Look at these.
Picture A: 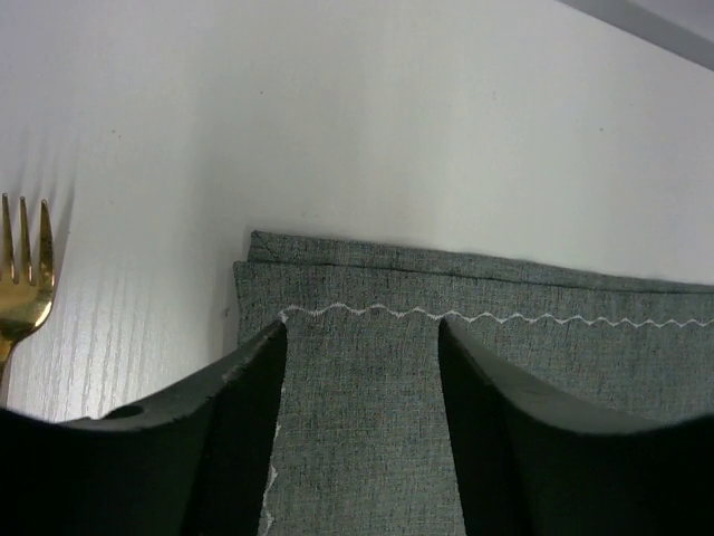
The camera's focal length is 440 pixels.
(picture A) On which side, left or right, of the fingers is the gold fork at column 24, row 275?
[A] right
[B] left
B

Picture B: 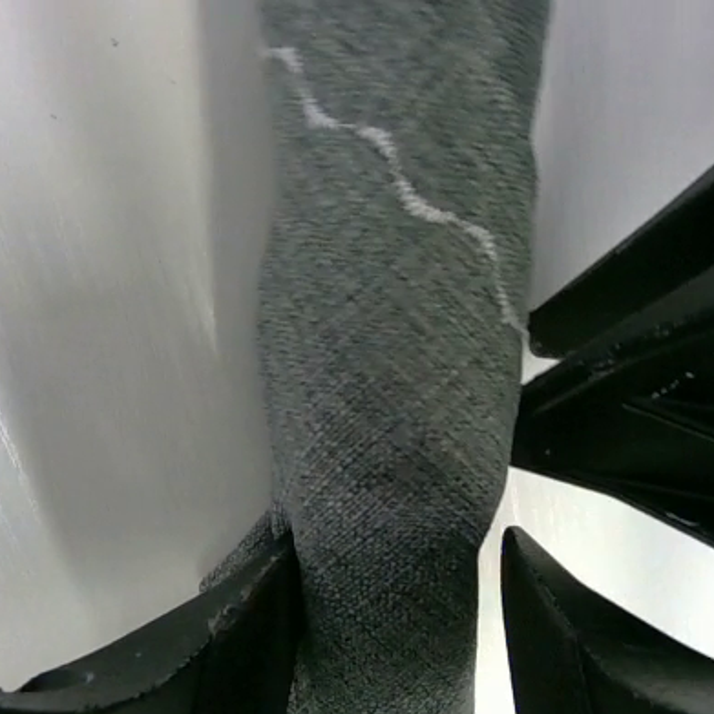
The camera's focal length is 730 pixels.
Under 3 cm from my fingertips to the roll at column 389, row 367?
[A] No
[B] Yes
A

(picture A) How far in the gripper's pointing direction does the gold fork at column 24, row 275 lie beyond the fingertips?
2.4 cm

